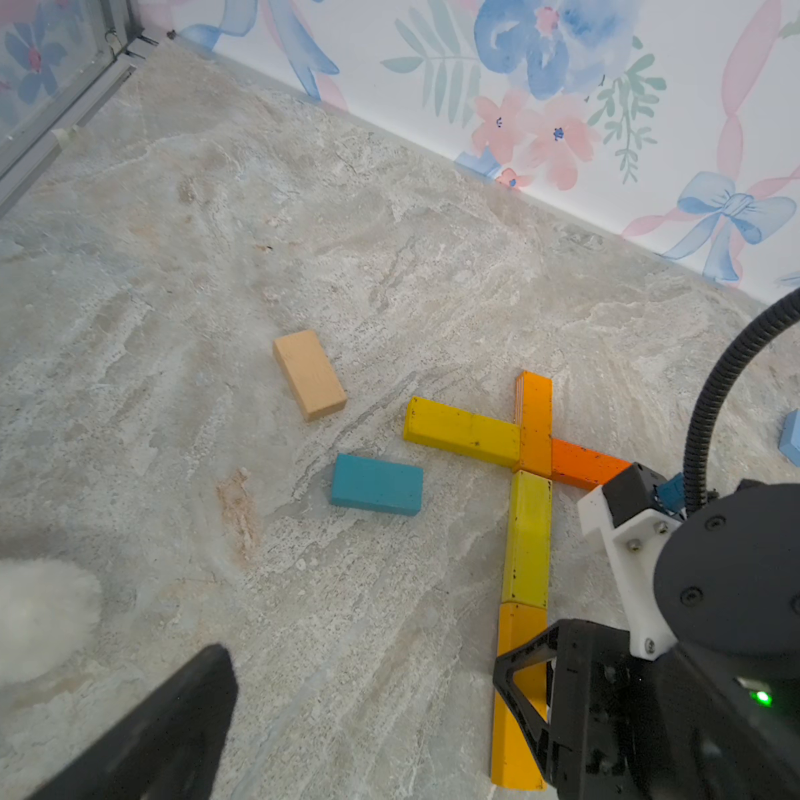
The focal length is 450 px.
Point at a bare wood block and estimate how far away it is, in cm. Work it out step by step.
Position in the image: (309, 373)
Edge pixels: (290, 334), (329, 414)
Apparent span = sqrt((329 - 290)**2 + (414 - 334)**2) = 89 px
Physical span ~ 6.2 cm
Distance = focal length * physical span / apparent span = 450 * 6.2 / 89 = 31.3 cm
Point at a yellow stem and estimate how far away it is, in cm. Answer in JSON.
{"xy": [531, 539], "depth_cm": 31.6}
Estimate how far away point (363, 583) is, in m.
0.277
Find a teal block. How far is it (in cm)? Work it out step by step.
Position in the image: (375, 486)
Edge pixels: (333, 479), (422, 491)
Apparent span = sqrt((422 - 333)**2 + (491 - 479)**2) = 90 px
Physical span ~ 5.8 cm
Distance = focal length * physical span / apparent span = 450 * 5.8 / 90 = 29.0 cm
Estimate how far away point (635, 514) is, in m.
0.234
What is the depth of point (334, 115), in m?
0.461
